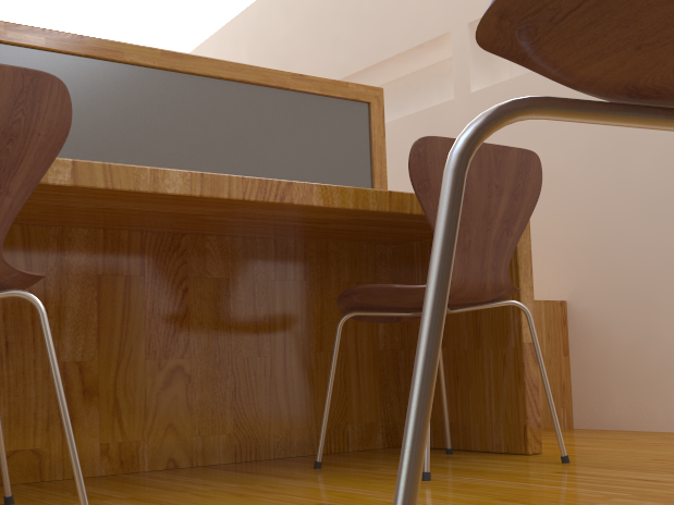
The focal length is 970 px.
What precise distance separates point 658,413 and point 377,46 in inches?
75.2

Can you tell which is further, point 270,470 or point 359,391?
point 359,391

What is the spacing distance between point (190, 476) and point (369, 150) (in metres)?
1.12

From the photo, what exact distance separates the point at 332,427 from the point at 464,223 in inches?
30.1

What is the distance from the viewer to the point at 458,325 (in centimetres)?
250

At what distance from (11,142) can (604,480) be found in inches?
47.0

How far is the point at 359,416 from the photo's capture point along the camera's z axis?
2.58 meters

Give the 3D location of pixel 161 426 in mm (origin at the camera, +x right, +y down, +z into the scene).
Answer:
(-408, 405, 2218)

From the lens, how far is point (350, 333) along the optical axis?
259cm

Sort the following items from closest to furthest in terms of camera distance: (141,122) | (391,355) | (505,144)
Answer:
(141,122) < (391,355) < (505,144)

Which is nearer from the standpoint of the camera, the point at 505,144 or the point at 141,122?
the point at 141,122

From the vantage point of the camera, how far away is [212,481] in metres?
1.95

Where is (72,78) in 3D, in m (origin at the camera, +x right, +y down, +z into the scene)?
(-0.62, -0.40, 2.24)

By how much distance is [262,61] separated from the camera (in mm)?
4725

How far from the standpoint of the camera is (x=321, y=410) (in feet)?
8.20

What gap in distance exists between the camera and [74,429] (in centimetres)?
209

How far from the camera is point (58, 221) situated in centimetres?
205

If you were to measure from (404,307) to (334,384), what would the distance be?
0.47 meters

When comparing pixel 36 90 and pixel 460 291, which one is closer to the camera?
pixel 36 90

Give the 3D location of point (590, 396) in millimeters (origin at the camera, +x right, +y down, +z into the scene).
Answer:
(806, 460, 3102)

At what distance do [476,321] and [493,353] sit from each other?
0.10 metres

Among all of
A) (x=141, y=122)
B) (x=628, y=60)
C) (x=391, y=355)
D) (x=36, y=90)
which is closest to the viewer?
(x=628, y=60)

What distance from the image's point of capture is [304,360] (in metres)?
2.49
